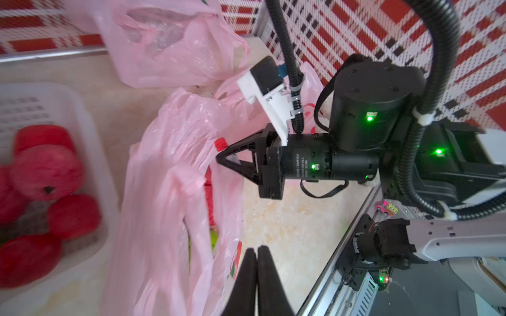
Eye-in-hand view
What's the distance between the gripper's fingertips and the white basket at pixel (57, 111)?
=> 38.1 centimetres
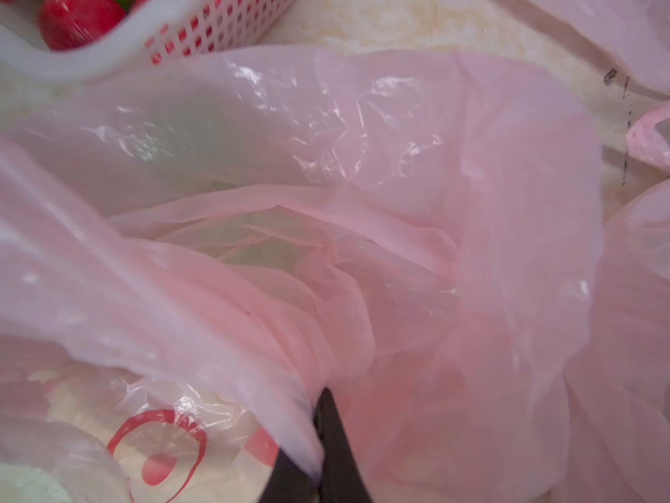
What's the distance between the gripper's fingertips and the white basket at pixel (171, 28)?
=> 17.4 centimetres
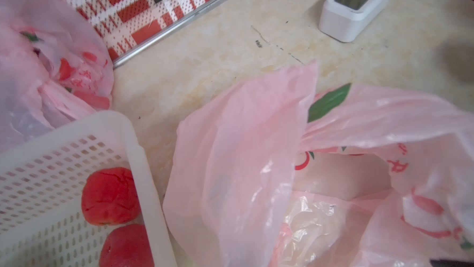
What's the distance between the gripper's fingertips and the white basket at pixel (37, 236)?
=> 34.1 centimetres
